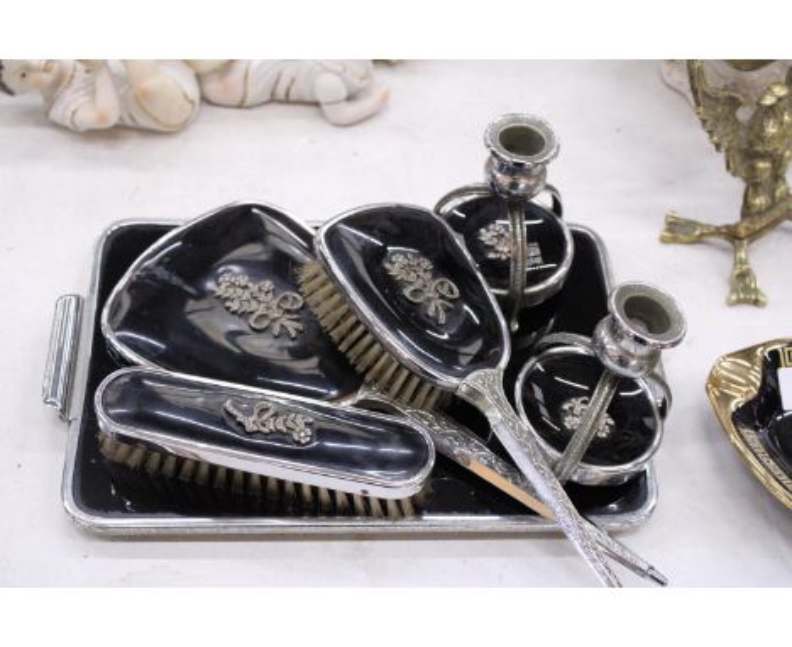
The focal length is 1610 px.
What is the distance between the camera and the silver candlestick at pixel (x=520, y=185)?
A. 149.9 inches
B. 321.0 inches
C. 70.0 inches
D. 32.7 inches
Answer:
D
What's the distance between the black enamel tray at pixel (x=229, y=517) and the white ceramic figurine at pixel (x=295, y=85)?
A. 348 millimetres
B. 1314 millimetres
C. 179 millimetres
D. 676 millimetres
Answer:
A
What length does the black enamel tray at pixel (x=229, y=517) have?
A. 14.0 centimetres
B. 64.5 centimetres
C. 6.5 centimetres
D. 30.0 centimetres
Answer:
D
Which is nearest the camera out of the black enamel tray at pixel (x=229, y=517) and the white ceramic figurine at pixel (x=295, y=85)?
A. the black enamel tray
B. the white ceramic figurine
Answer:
A
